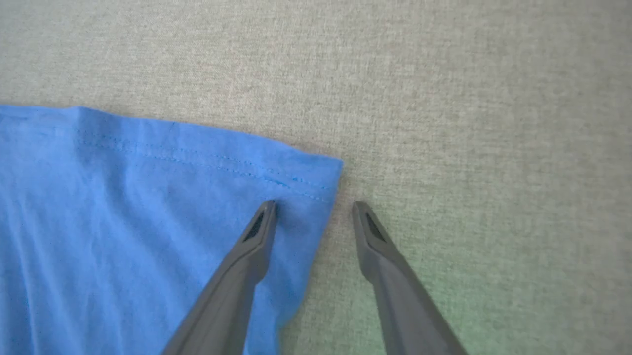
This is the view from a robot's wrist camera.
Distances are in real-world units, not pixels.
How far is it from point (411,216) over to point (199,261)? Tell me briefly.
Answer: Close to 9 cm.
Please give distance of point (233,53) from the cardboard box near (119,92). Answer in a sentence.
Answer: I don't see the cardboard box anywhere in the frame.
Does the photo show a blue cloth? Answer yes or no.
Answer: yes
